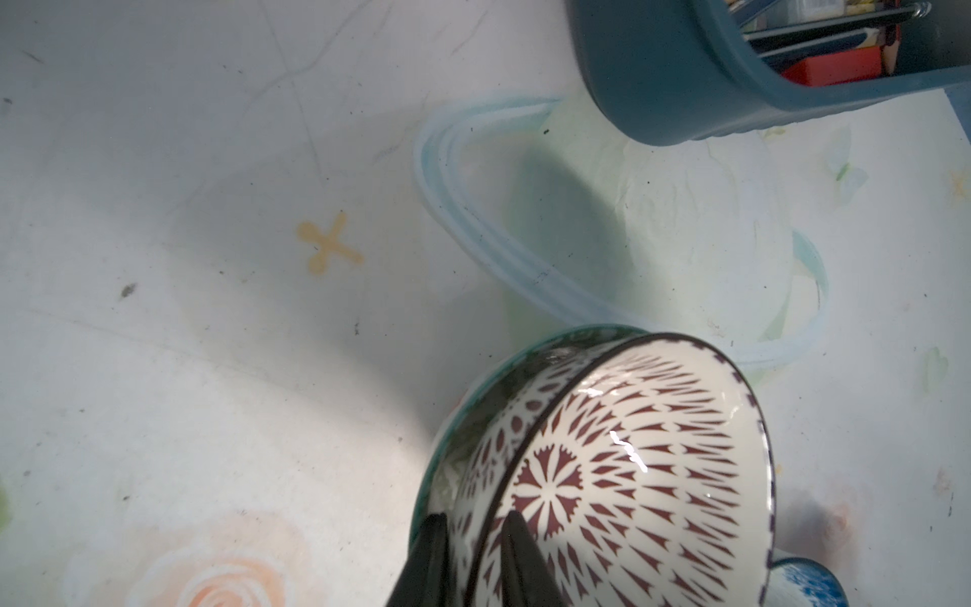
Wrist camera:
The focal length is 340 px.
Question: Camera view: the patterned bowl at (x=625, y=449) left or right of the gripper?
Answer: right

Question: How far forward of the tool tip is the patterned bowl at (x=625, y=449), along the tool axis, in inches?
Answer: about 1.5 inches

